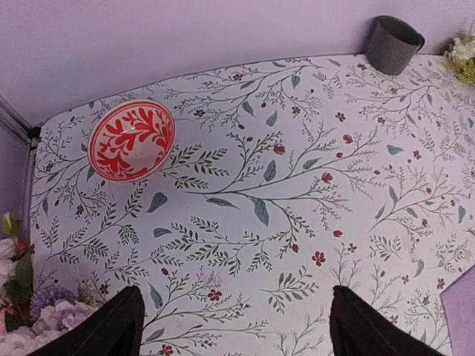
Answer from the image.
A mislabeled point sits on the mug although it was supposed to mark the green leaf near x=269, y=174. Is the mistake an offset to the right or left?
right
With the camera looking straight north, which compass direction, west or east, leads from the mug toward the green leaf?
west
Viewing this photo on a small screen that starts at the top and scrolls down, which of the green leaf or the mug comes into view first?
the mug
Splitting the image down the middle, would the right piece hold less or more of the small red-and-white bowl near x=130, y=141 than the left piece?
less
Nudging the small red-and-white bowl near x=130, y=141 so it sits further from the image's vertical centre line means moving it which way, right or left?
left
